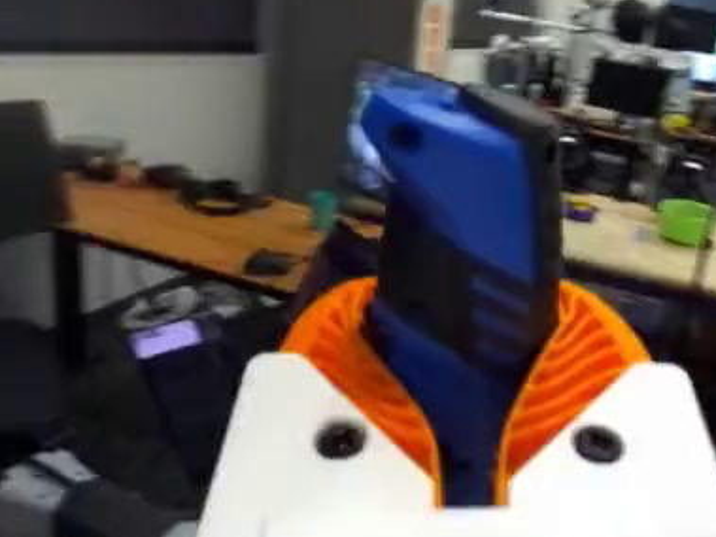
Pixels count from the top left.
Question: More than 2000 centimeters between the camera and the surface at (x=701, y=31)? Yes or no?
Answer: no

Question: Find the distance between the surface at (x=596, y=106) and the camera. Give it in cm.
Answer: Looks like 510.1 centimeters.

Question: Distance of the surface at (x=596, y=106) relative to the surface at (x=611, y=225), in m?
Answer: 2.916 meters

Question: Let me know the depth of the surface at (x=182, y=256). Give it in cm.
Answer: Looks like 183.4 centimeters.

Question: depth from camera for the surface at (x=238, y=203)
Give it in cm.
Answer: 221.7 centimeters or so.

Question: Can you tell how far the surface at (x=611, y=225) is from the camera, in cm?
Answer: The camera is 253.4 centimeters from the surface at (x=611, y=225).

